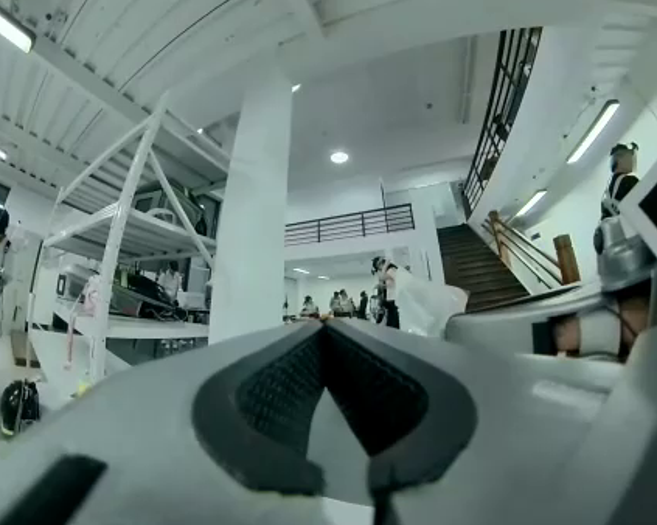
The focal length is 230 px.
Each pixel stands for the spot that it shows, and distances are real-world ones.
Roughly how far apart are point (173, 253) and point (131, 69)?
1746 mm

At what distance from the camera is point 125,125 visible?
1.627m

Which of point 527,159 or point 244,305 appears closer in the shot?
point 244,305

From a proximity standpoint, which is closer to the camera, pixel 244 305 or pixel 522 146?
pixel 244 305

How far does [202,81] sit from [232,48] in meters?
0.463

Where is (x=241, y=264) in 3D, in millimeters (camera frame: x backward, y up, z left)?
(-956, -18, 364)

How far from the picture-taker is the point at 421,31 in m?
0.955

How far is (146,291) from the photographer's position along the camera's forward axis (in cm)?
111.4

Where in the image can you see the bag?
[429,306]

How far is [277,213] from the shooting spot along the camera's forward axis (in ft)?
3.689

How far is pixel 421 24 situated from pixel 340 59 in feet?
1.923

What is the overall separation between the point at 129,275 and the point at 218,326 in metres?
0.640

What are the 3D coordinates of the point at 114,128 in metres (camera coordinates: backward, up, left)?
(-1.801, 1.434, 2.528)

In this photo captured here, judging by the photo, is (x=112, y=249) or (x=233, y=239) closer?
(x=112, y=249)

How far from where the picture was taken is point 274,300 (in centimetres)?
104.2

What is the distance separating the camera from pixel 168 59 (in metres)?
1.196

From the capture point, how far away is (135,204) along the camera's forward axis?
0.902 meters

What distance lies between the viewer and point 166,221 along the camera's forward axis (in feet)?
2.860
